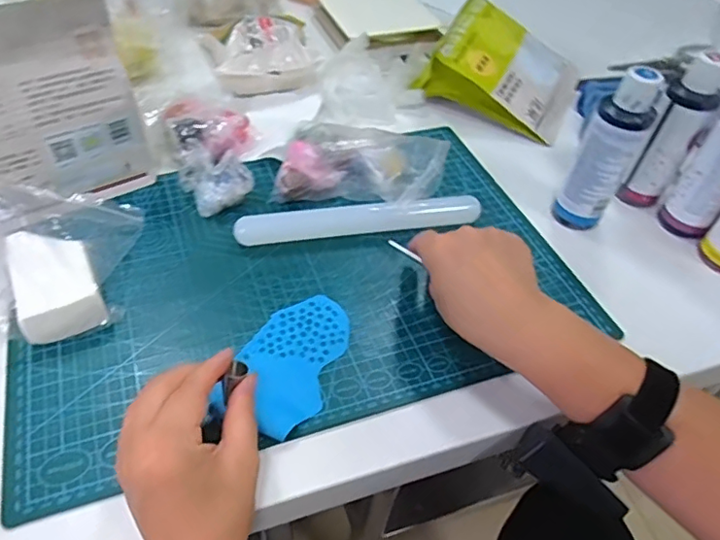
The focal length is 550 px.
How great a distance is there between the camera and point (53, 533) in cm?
31.5

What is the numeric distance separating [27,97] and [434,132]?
0.400m

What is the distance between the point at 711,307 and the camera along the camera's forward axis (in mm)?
490

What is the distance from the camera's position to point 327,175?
1.701ft

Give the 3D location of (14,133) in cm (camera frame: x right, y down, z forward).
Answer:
(-27.8, -11.0, 43.3)

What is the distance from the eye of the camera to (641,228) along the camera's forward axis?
536 millimetres

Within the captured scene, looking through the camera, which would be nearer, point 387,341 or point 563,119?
point 387,341

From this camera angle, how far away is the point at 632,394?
1.113ft

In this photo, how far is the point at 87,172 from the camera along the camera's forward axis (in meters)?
0.476

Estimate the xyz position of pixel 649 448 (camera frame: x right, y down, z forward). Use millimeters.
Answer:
(172, 106, 338)

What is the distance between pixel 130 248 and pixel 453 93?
1.320 ft

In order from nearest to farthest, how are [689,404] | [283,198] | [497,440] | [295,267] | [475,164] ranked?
[689,404], [497,440], [295,267], [283,198], [475,164]

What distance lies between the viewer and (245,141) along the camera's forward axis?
56.0 cm

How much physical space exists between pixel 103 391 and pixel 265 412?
0.115 metres

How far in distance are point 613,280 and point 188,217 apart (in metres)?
0.390

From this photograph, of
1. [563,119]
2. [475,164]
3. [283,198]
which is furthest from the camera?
[563,119]

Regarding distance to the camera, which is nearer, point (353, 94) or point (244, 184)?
point (244, 184)

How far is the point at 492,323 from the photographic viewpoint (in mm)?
369

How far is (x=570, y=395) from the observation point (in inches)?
14.01

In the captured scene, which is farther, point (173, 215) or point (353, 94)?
point (353, 94)

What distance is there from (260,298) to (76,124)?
21.5cm

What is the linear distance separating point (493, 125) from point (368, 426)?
1.313ft

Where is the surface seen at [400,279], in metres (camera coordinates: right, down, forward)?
(0.034, 0.008, 0.465)
